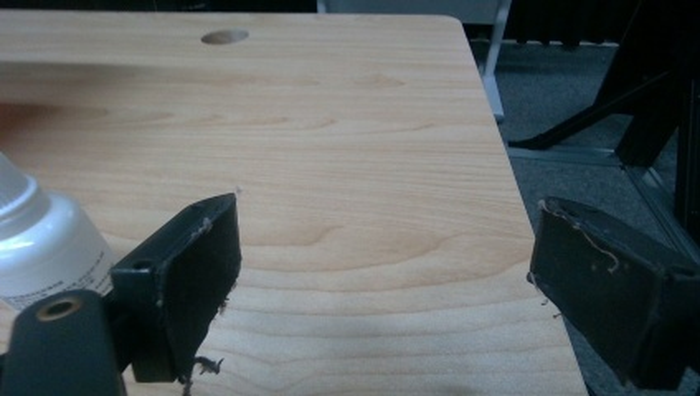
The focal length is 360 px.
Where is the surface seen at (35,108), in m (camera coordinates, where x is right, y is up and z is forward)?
(-0.235, 0.068, 0.268)

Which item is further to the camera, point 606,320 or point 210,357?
point 210,357

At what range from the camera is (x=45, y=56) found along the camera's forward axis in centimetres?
34.3

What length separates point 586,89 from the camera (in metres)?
1.627

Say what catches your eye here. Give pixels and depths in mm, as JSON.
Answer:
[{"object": "white bottle", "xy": [38, 240], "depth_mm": 98}]

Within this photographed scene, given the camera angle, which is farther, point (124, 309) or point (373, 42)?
point (373, 42)

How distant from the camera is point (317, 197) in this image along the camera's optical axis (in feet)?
0.611

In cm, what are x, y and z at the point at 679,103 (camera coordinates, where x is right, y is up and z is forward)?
(95.8, 27.8, 103.2)

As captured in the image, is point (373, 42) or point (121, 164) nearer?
point (121, 164)

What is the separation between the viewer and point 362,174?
0.199 m

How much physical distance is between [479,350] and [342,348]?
48 millimetres

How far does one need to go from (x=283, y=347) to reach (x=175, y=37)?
1.223ft

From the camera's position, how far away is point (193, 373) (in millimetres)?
121

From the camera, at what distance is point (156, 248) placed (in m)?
0.068

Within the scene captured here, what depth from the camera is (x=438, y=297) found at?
5.55 inches

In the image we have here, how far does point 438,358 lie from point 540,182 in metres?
1.199

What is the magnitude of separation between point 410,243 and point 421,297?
2.8 cm

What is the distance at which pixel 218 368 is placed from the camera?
12.2 cm
